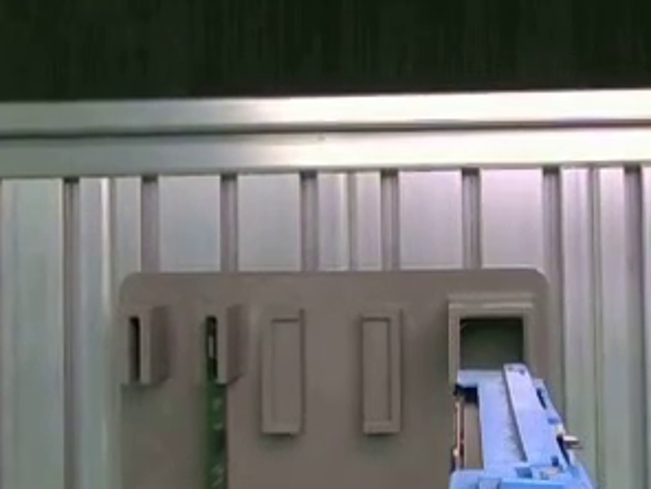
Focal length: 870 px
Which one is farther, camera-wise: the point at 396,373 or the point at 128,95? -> the point at 128,95
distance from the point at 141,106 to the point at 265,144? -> 0.064 m
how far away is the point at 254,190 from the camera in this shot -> 0.438 m
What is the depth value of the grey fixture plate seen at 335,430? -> 0.422 m
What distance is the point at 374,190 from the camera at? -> 0.429 m
